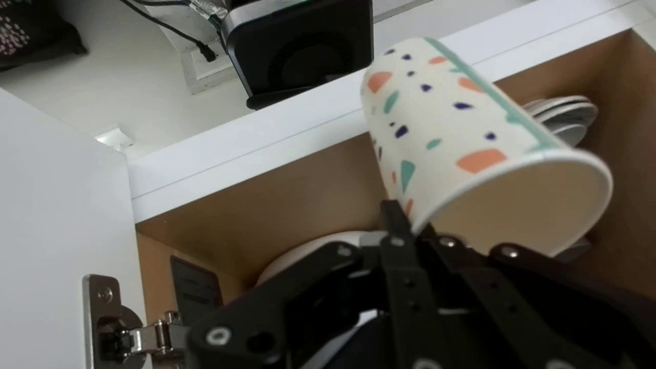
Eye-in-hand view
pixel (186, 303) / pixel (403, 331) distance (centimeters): 24.3
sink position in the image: Sink not found
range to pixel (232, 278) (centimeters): 38.6
